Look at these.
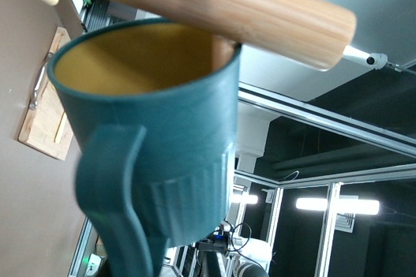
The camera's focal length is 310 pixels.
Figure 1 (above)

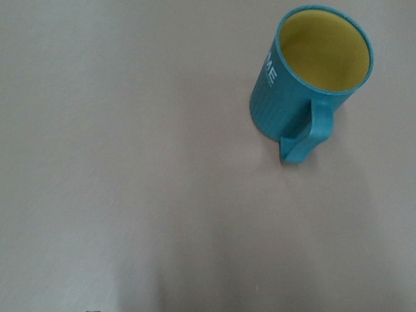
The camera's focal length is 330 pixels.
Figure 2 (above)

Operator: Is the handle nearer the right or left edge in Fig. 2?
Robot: Right
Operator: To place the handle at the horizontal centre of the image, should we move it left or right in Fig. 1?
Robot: Right
